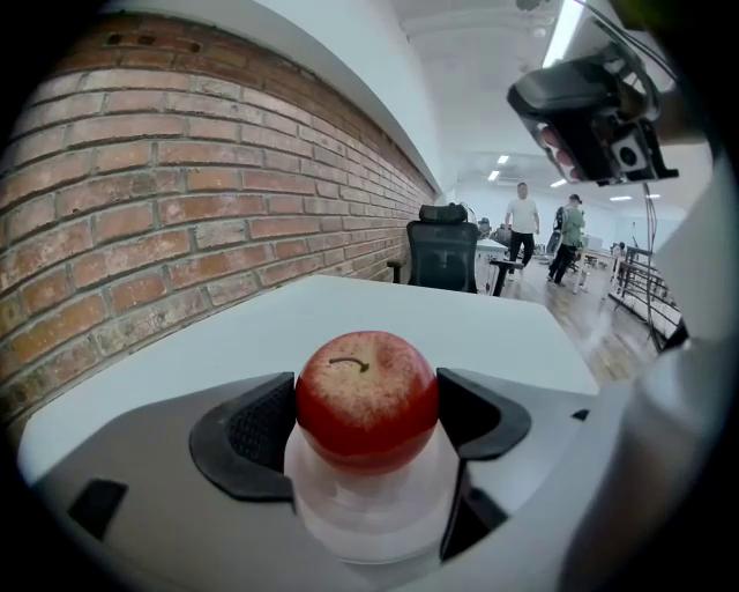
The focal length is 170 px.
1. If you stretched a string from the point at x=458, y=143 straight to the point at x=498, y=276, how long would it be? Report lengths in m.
2.865m
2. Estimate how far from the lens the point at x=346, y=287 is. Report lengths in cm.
40.4cm
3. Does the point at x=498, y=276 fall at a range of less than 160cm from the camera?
Yes
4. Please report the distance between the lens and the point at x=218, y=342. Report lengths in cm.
21.4cm
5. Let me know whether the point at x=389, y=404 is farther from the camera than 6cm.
Yes
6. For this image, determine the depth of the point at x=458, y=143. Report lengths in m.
2.143m
